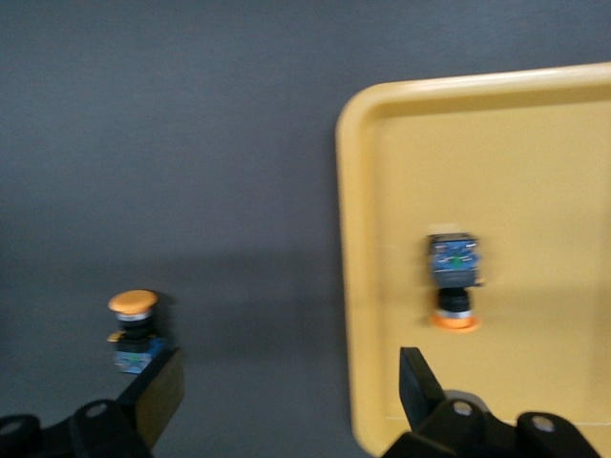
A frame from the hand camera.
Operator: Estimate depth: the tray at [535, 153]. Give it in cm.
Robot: Roughly 29.3cm from the viewpoint.
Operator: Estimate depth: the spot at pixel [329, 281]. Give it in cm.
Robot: Roughly 34.2cm from the viewpoint.
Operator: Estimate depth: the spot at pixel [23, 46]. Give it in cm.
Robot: Roughly 33.3cm from the viewpoint.
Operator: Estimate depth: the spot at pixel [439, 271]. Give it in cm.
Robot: Roughly 29.1cm from the viewpoint.
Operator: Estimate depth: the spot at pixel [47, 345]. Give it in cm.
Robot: Roughly 40.3cm from the viewpoint.
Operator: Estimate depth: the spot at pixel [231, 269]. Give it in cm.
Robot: Roughly 35.3cm from the viewpoint.
